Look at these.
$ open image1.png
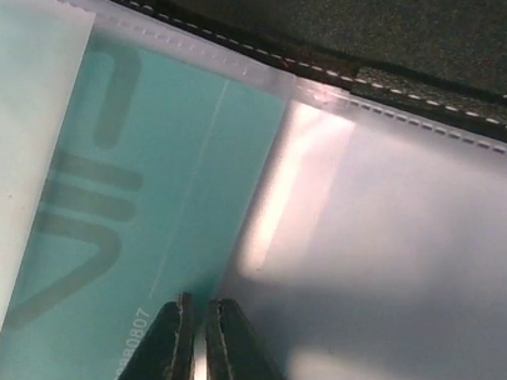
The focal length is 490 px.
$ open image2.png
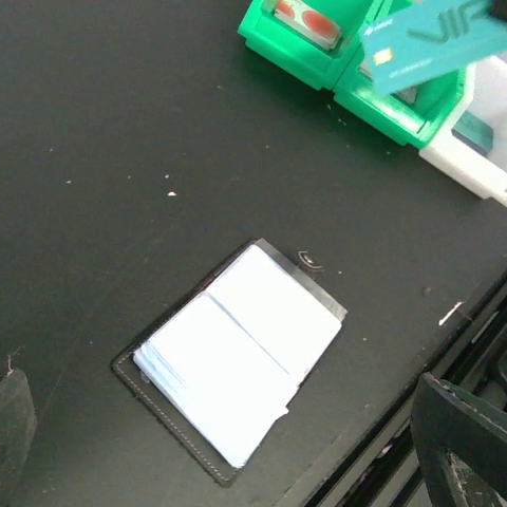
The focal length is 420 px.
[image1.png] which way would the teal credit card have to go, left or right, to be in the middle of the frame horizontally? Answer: right
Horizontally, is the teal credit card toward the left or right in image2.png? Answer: right
